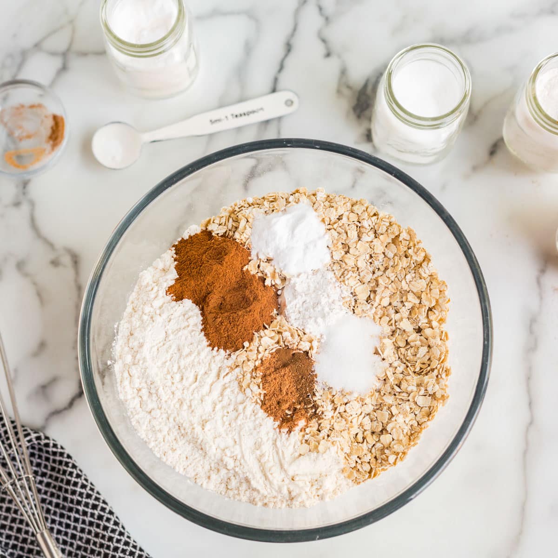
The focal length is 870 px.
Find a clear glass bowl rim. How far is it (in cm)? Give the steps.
Position in the image: (242, 528)
Edge pixels: (91, 411), (485, 285)
Size in pixels = √((485 - 91)² + (411 - 285)²) = 414 px
Real size ≈ 23.3 cm
Distance from the camera = focal length × real size / size in pixels = 870 × 23.3 / 414 = 49.0 cm
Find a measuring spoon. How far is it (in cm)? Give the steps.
Position in the image: (209, 122)
Edge pixels: (94, 150), (296, 100)
Size in pixels = √((296 - 94)² + (150 - 100)²) = 208 px
Real size ≈ 13.0 cm
Distance from the camera = focal length × real size / size in pixels = 870 × 13.0 / 208 = 54.4 cm
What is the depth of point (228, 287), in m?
0.490
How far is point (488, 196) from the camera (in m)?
0.542
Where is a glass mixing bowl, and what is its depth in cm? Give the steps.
Position in the image: (204, 203)
Edge pixels: (140, 200), (447, 462)
Size in pixels = √((447 - 140)² + (462 - 200)²) = 404 px
Real size ≈ 23.5 cm
Distance from the camera = focal length × real size / size in pixels = 870 × 23.5 / 404 = 50.6 cm
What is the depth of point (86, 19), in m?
0.560
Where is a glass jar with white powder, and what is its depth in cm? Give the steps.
Position in the image: (421, 103)
Edge pixels: (401, 159), (441, 45)
Size in pixels = √((441 - 401)² + (159 - 45)²) = 121 px
Real size ≈ 7.1 cm
Distance from the camera = focal length × real size / size in pixels = 870 × 7.1 / 121 = 51.0 cm
